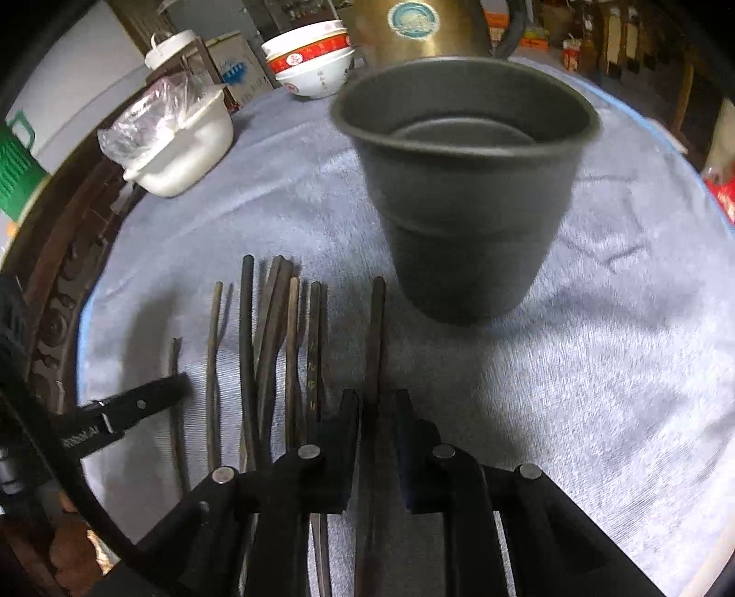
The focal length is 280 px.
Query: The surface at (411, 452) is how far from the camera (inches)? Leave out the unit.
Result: 3.1
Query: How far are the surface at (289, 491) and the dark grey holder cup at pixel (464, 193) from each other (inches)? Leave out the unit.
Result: 3.3
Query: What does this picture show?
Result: A black gripper reaches over a table with a grey-blue cloth, where several thin sticks lie near a dark grey cup, with bowls and a brassy kettle behind.
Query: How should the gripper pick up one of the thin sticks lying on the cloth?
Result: Line the jaws up on either side of a single stick and close them gently, without catching the neighbouring sticks.
